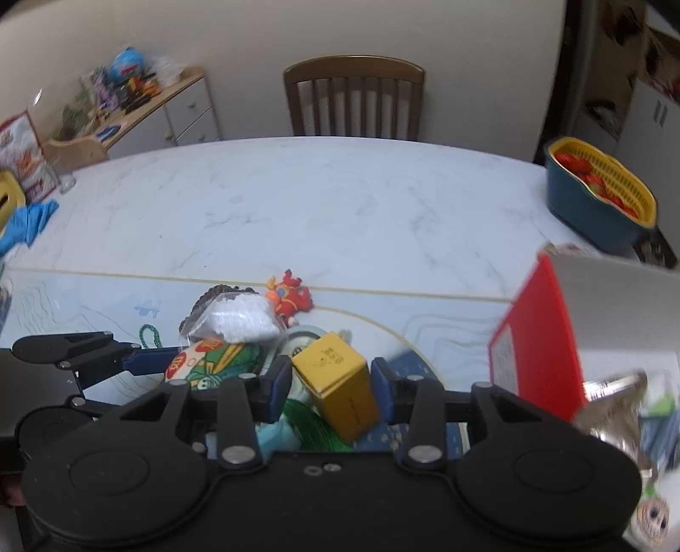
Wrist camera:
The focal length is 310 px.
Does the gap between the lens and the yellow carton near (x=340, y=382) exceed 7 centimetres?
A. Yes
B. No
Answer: A
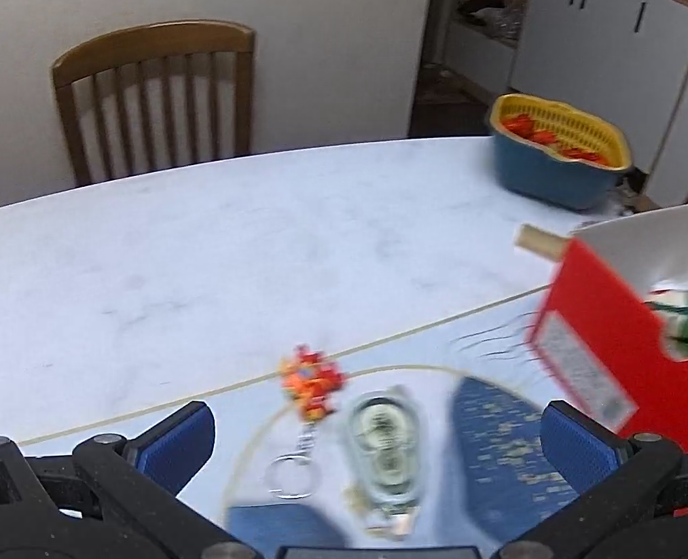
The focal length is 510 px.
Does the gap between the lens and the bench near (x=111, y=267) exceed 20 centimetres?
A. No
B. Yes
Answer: B
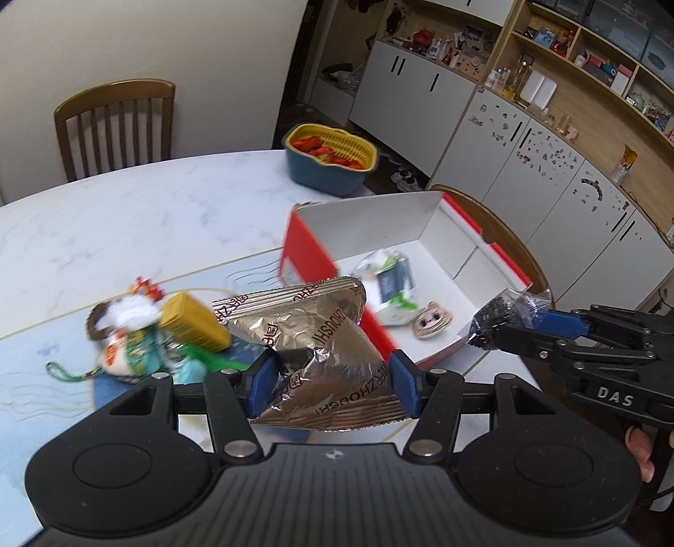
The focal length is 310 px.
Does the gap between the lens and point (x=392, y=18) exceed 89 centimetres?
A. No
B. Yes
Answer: B
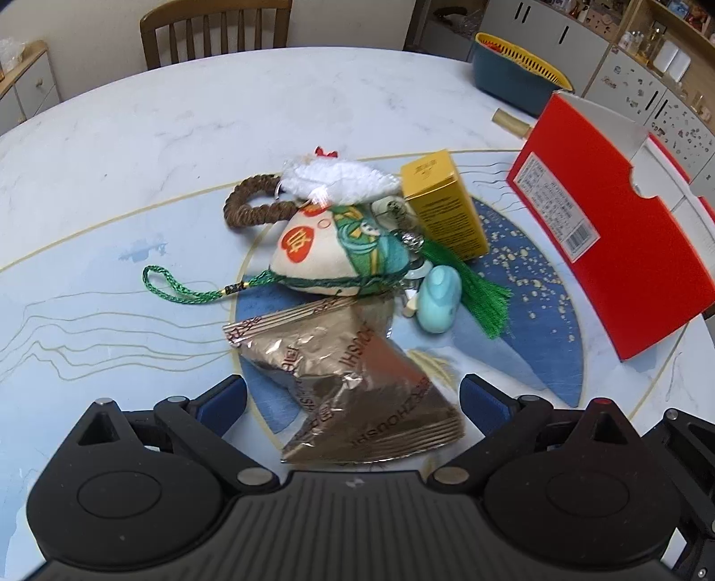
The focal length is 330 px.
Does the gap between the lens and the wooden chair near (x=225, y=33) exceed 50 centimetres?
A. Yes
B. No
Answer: A
